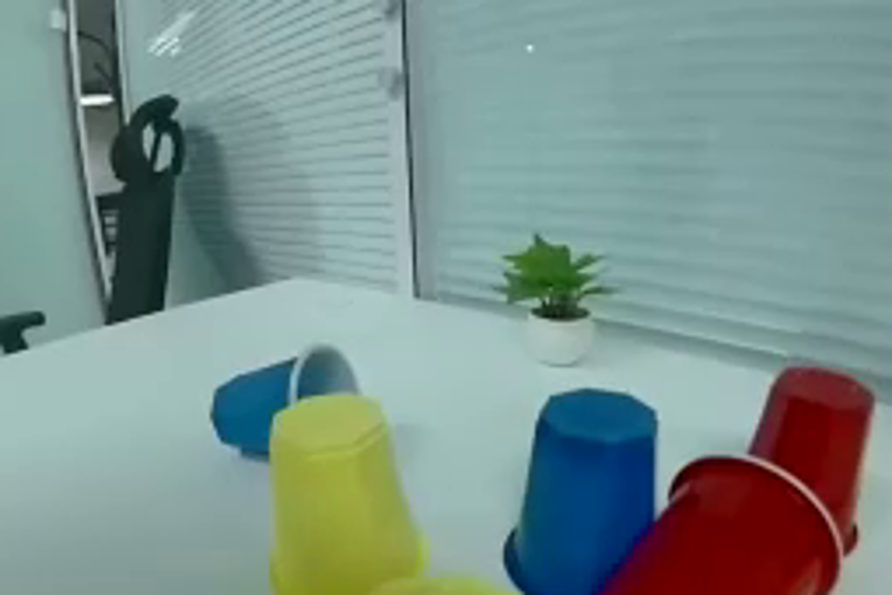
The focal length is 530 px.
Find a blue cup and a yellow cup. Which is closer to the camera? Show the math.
Blue cup: pixel (246, 404), depth ≈ 31.2 cm
Yellow cup: pixel (348, 533), depth ≈ 19.6 cm
Compare the depths: 19.6 < 31.2
Answer: yellow cup
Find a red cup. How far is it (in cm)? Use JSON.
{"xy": [813, 428], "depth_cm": 20.1}
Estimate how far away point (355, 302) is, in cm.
67.6
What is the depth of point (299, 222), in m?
0.850
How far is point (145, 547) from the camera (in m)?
0.254
